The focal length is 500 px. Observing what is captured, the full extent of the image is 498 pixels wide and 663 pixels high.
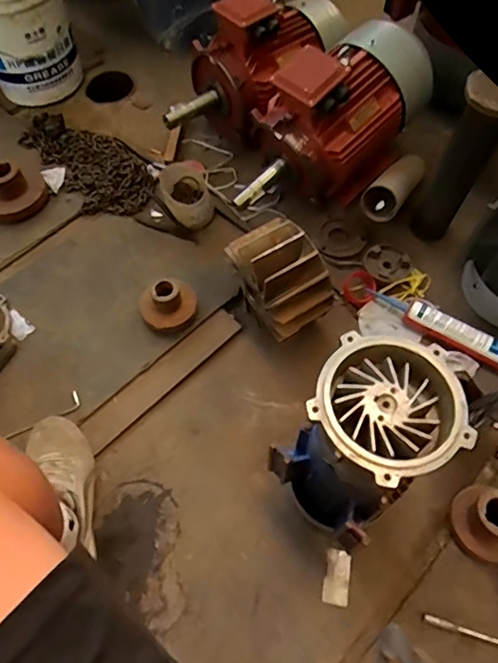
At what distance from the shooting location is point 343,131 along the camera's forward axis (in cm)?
106.0

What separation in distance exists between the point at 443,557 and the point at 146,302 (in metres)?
0.716

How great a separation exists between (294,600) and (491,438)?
47.4cm

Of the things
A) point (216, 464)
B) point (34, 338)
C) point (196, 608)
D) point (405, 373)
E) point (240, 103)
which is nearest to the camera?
point (405, 373)

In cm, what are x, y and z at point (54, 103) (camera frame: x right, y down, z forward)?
(-54.0, -63.3, 133.6)

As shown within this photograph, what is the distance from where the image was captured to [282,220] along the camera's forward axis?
97.1 centimetres

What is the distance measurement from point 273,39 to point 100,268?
66.9cm

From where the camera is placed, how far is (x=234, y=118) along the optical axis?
1.237 meters

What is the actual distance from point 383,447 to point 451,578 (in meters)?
0.479

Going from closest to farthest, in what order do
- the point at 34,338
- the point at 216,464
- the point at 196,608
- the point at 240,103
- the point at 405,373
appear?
the point at 405,373 → the point at 196,608 → the point at 216,464 → the point at 34,338 → the point at 240,103

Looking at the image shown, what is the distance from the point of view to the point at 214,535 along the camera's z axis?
0.883 metres

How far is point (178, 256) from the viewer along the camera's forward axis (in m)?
1.194

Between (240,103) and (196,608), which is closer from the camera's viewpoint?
(196,608)

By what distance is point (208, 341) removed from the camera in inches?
41.46

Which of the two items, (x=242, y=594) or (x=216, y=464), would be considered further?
(x=216, y=464)

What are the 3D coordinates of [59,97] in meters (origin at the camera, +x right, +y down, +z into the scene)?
(-0.540, -0.668, 1.377)

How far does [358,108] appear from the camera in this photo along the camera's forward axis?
3.484 feet

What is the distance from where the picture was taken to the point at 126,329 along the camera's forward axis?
1.043 m

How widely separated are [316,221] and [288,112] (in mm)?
274

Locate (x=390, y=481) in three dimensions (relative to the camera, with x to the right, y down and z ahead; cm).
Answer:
(14.5, 15.4, 52.7)

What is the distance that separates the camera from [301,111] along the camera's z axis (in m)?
1.050

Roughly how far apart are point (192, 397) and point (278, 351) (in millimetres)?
204

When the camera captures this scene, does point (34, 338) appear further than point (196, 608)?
Yes
